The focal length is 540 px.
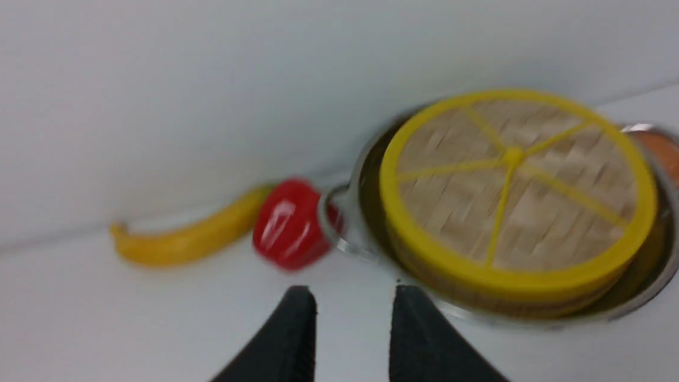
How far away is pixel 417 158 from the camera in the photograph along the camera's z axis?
1.632 feet

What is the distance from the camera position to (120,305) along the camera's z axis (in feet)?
1.674

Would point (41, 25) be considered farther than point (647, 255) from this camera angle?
No

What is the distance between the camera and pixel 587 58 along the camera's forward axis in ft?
1.878

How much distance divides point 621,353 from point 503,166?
18.5cm

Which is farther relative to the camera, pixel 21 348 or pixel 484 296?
pixel 21 348

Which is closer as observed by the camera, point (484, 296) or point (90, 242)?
point (484, 296)

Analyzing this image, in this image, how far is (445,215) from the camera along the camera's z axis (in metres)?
0.453

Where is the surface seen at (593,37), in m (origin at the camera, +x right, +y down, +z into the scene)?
(0.260, -0.157, 0.552)

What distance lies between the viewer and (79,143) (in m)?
0.459

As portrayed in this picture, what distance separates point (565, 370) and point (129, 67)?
0.425m

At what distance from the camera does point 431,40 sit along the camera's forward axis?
494 millimetres

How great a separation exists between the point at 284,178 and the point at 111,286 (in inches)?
7.78

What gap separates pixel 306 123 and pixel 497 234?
0.671ft

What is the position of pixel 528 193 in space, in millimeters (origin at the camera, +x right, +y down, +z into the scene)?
(161, 2, 458)

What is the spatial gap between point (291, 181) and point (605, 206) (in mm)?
274

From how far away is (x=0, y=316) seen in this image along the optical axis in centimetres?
51.0

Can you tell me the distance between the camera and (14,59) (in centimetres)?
38.9

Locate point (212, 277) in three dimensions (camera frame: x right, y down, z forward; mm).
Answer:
(-123, 84, 525)

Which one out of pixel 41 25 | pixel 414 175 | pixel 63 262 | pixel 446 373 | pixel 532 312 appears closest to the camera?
pixel 446 373

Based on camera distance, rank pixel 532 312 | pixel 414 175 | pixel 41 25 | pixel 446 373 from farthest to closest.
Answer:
1. pixel 414 175
2. pixel 532 312
3. pixel 41 25
4. pixel 446 373

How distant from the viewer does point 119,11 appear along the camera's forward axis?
385 millimetres

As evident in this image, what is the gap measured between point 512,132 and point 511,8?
112mm
